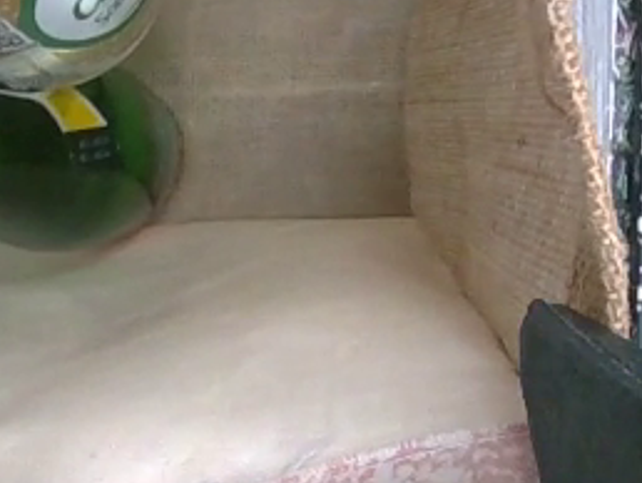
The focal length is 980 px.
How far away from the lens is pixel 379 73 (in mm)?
381

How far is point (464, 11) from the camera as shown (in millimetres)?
239

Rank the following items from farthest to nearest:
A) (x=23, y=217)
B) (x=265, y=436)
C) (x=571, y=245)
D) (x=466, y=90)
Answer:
1. (x=23, y=217)
2. (x=466, y=90)
3. (x=265, y=436)
4. (x=571, y=245)

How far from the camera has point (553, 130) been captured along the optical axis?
0.162 m

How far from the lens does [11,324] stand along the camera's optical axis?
0.295m

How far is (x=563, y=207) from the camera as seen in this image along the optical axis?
0.161 m

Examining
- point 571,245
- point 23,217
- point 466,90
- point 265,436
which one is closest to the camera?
point 571,245

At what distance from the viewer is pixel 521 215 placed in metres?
0.188

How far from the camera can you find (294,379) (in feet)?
0.667

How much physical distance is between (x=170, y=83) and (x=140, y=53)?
0.057 ft

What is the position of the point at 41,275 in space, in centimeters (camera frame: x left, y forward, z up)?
(9.8, 33.7, -1.2)

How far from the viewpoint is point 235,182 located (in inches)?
15.31

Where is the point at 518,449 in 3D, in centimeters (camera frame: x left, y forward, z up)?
(-3.2, 16.2, -3.4)

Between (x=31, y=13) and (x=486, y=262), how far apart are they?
11.1cm

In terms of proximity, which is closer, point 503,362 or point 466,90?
point 503,362

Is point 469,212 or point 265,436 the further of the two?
point 469,212

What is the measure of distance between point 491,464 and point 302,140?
0.241 m

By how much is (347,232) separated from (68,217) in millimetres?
100

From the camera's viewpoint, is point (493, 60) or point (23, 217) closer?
point (493, 60)

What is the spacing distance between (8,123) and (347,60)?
16.1cm

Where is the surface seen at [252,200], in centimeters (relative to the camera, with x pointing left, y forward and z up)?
(2.8, 38.9, 1.7)

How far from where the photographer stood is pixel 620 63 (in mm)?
379

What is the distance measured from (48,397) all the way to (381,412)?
9.2 centimetres
